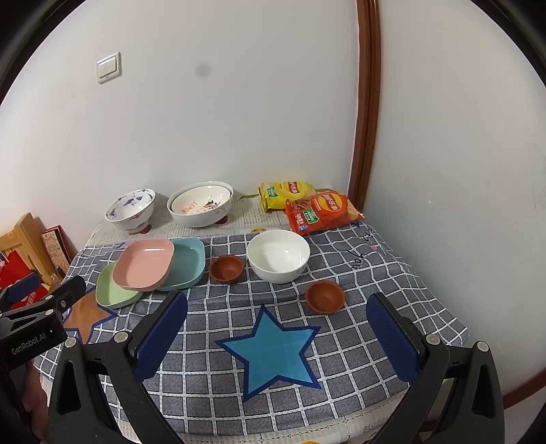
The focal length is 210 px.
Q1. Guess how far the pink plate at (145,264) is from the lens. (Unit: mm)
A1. 396 millimetres

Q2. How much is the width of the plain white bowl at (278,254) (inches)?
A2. 4.7 inches

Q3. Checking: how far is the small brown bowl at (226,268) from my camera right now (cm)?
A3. 42.7 centimetres

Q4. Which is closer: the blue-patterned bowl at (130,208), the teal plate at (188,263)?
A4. the teal plate

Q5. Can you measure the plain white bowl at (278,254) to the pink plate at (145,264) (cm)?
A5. 29.9 centimetres

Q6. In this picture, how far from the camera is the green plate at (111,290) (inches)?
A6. 14.3 inches

